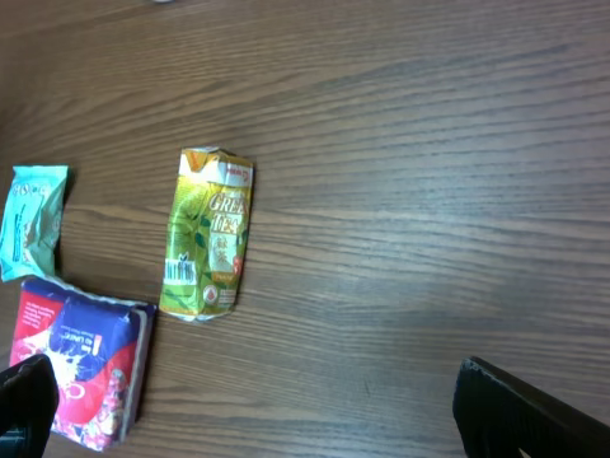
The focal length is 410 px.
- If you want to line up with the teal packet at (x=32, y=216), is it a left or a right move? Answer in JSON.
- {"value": "left"}
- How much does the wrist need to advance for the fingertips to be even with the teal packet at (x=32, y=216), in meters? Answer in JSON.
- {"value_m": 0.316}
